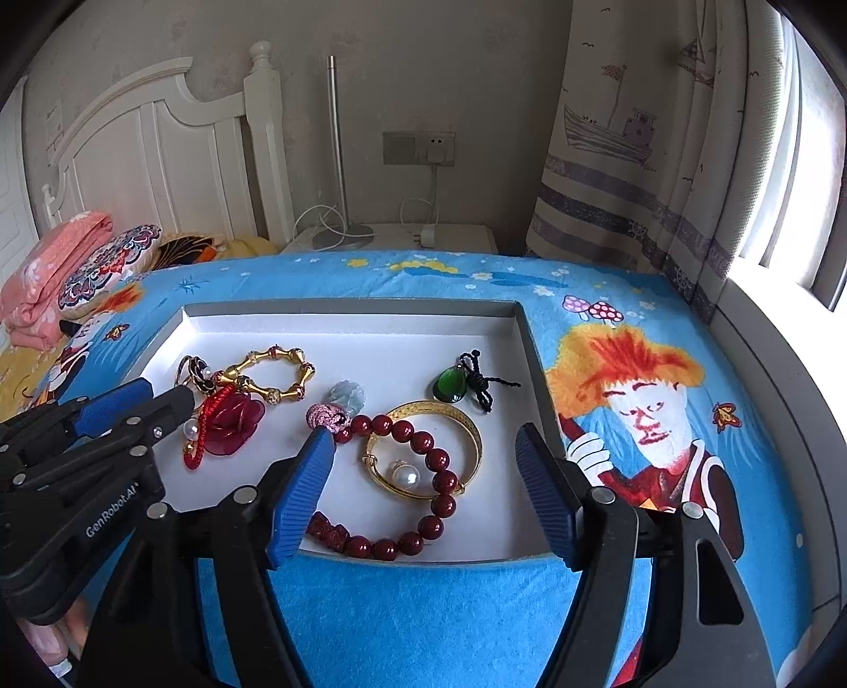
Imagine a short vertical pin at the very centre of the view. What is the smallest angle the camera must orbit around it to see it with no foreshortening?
42°.
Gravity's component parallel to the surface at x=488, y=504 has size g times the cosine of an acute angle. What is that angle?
88°.
